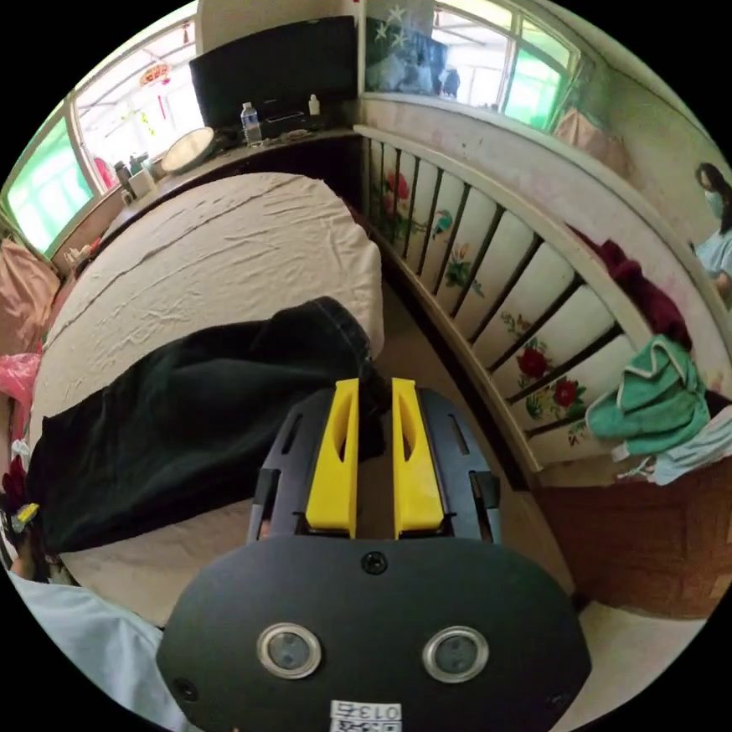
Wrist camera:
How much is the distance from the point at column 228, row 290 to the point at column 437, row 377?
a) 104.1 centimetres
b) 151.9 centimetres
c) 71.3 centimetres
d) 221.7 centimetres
a
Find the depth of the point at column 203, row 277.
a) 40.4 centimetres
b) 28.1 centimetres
a
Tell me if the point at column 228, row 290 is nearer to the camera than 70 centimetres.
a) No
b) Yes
b
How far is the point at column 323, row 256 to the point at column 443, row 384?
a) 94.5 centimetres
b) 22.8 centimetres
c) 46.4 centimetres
a
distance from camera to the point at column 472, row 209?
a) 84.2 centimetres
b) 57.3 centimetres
b
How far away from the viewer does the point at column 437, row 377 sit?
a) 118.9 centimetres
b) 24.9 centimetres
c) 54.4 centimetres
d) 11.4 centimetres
a
